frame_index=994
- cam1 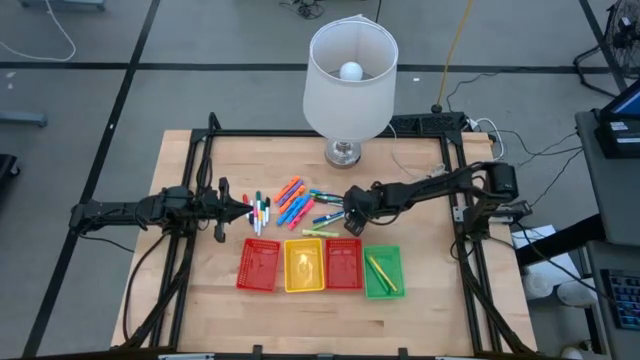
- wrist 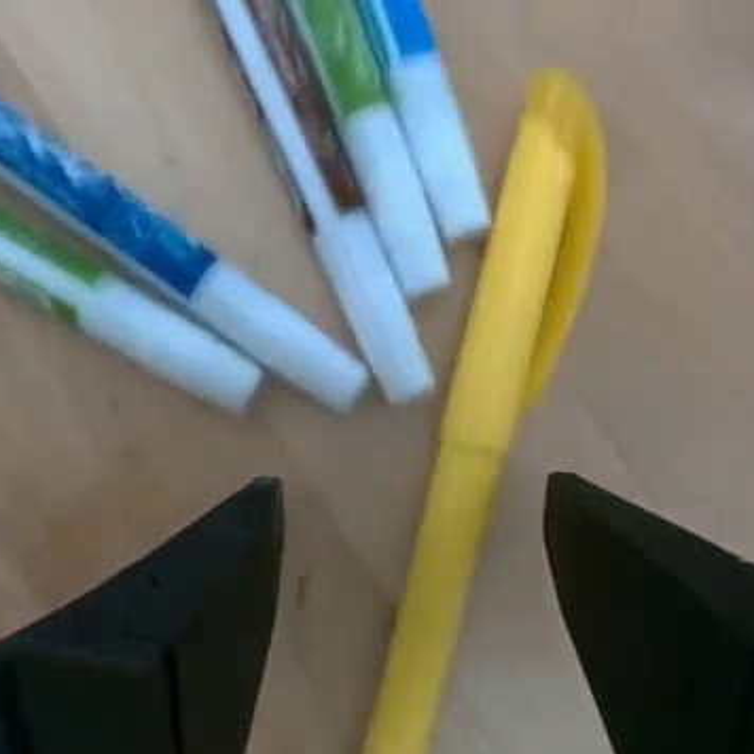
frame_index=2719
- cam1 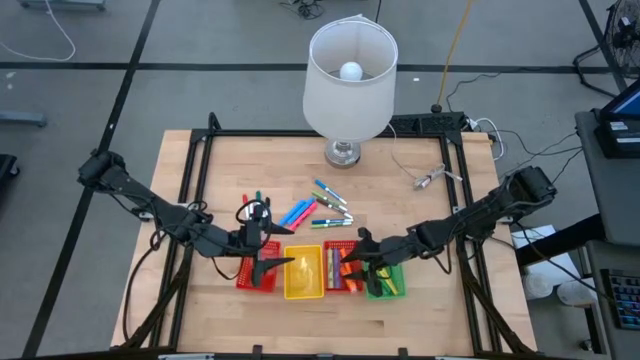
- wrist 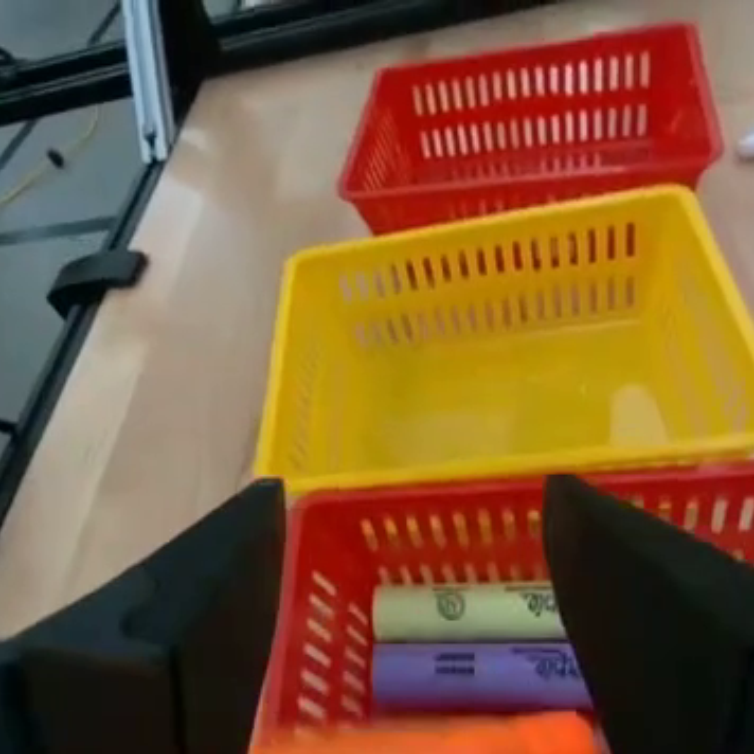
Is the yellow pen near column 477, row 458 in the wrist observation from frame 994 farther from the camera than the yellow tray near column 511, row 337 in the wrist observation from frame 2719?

no

